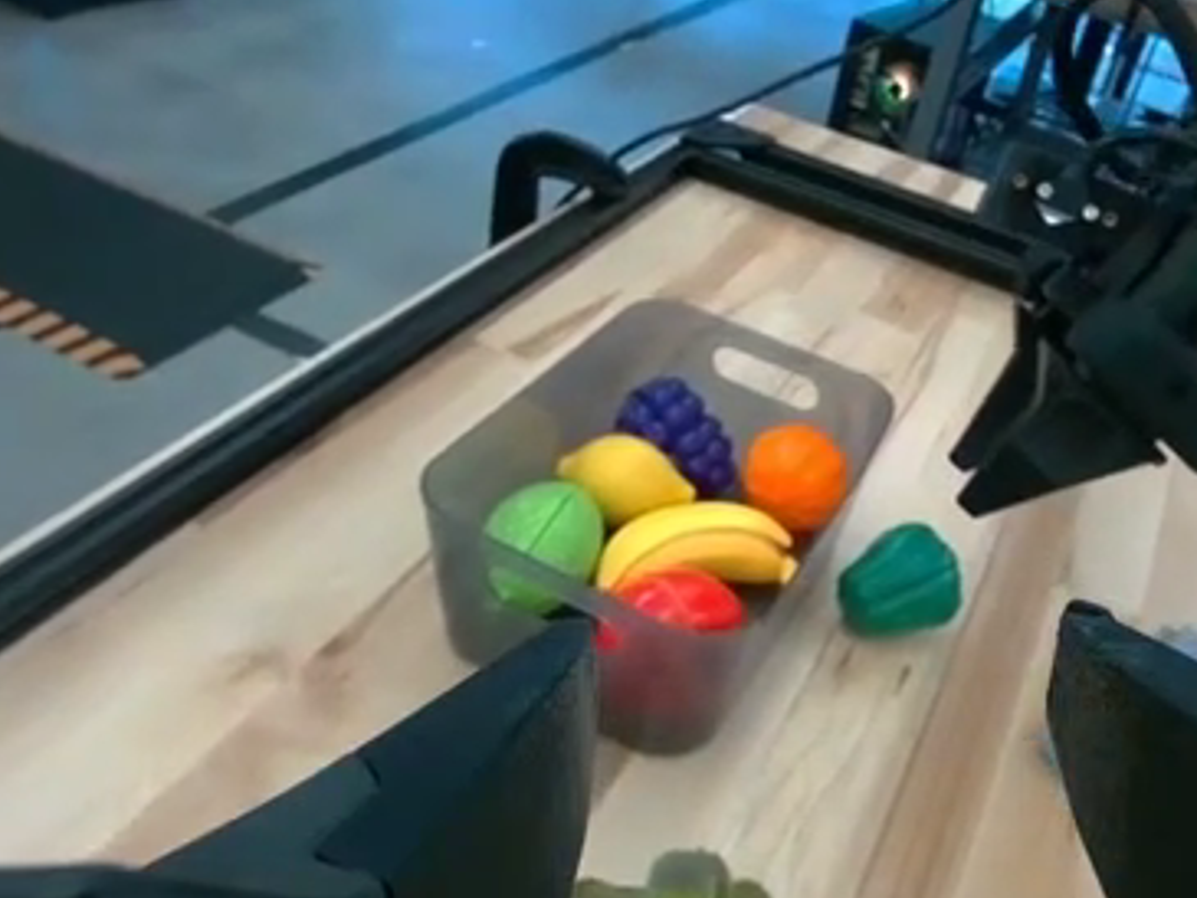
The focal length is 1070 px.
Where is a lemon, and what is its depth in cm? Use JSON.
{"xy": [631, 480], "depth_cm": 48.3}
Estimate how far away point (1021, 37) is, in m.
2.824
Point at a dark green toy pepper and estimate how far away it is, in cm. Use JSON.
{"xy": [900, 585], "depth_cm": 46.7}
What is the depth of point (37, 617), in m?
0.413
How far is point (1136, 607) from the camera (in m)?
0.536
